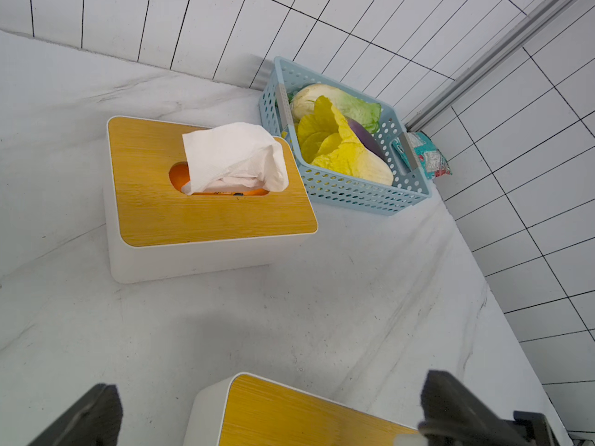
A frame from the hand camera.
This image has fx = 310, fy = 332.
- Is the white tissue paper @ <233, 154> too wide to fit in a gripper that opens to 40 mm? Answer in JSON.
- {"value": true}
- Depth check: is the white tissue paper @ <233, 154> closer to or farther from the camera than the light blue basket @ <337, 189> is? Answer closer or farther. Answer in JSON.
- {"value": "closer"}
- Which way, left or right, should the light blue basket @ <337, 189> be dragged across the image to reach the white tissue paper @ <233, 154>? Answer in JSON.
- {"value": "left"}
